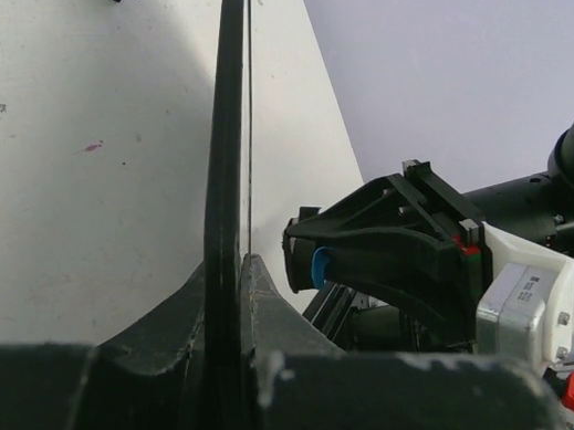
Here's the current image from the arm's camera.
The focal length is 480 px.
> Calculate the distance from the spot at pixel (35,42) to the spot at pixel (138,76).
A. 0.047 meters
B. 0.080 meters
B
> Which is further into the scene, the spot at pixel (35,42) or the spot at pixel (179,262)?
A. the spot at pixel (35,42)
B. the spot at pixel (179,262)
B
> how far away is the spot at pixel (95,153) from the camera in this shot
A. 0.425 meters
B. 0.675 meters
C. 0.267 meters
C
> Can you tell me which is farther away, the spot at pixel (200,80) or the spot at pixel (348,249)?
A. the spot at pixel (200,80)
B. the spot at pixel (348,249)
A
> Is the separation between the spot at pixel (138,76) and the camera under 0.2 meters?
A. Yes
B. No
B
